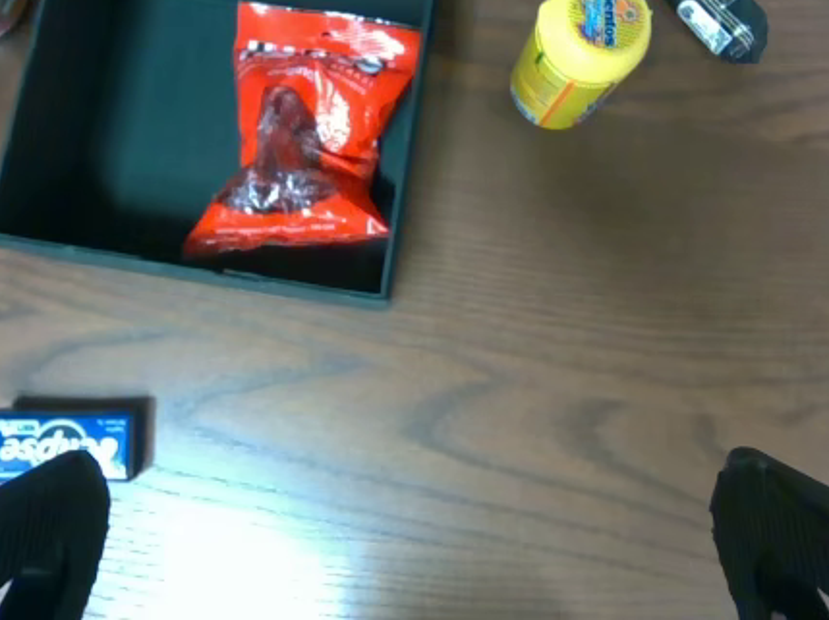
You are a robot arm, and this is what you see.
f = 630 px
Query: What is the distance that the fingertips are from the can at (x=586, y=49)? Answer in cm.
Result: Approximately 27.0 cm.
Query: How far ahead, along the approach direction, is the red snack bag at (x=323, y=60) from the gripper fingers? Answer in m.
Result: Estimated 0.294 m.
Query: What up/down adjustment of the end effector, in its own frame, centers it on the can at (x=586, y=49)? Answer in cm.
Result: Go 4.2 cm up.
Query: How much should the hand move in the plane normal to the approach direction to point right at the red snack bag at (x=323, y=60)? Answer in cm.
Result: It's 4.8 cm left and 3.2 cm up.
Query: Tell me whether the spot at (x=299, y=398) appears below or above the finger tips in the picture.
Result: In the picture, the spot at (x=299, y=398) is above the finger tips.
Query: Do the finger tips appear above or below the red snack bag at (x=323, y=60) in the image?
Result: The finger tips appear below the red snack bag at (x=323, y=60) in the image.
